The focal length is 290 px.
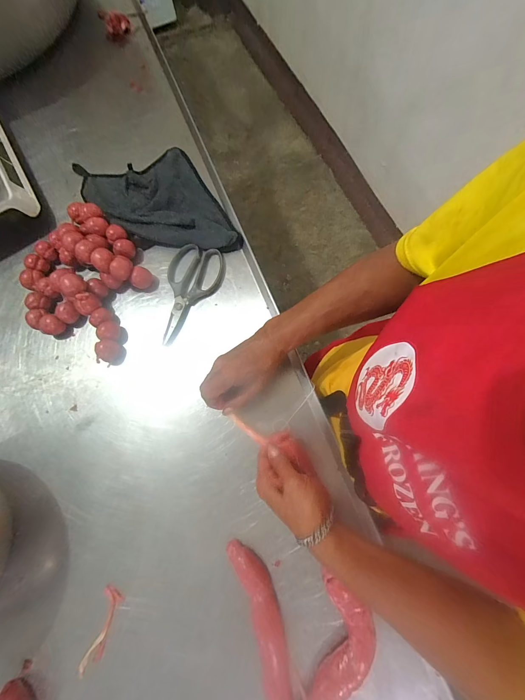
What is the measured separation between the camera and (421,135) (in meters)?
1.002

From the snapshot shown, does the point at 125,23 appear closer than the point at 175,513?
No

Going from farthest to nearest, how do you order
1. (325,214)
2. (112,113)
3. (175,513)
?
(325,214) → (112,113) → (175,513)

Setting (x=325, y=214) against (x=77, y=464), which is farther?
(x=325, y=214)

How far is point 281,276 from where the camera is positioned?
4.599ft

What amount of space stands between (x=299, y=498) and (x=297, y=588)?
18.3 centimetres

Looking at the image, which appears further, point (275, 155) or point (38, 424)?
point (275, 155)

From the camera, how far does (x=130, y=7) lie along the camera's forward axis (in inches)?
30.63

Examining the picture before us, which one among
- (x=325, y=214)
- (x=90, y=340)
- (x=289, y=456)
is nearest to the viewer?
(x=289, y=456)

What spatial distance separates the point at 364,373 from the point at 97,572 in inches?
18.51

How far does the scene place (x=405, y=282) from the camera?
0.361 m

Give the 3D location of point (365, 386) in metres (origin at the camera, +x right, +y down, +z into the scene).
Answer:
(0.105, 0.037, 0.301)

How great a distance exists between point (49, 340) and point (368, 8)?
129.3 cm

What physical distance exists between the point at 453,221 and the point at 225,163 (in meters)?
1.551

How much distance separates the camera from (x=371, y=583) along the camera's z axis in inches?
11.62

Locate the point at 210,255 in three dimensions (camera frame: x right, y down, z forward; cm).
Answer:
(-9.4, -17.2, 53.9)

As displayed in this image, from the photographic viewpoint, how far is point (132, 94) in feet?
2.153

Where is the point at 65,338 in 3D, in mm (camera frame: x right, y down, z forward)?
(-345, -20, 515)

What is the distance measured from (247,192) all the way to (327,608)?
64.47 inches

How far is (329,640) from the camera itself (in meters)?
0.385

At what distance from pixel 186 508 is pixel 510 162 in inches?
21.26

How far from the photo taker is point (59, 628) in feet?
1.346

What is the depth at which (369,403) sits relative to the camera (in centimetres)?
27.8
